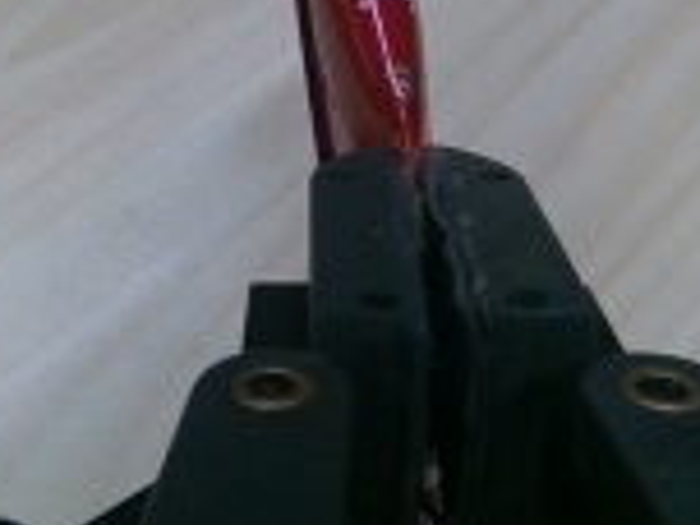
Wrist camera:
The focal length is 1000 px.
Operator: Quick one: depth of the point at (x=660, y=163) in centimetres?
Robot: 18.7 cm
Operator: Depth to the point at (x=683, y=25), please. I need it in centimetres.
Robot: 19.9 cm
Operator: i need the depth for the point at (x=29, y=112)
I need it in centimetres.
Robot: 18.3 cm
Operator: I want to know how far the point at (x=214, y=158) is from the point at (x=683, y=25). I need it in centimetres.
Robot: 9.8 cm
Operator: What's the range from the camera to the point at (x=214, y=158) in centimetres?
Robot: 18.2 cm
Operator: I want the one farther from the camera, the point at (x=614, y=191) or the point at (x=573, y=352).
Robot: the point at (x=614, y=191)
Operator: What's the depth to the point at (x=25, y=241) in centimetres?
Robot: 17.4 cm
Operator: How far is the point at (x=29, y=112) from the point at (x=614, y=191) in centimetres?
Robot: 10.9 cm
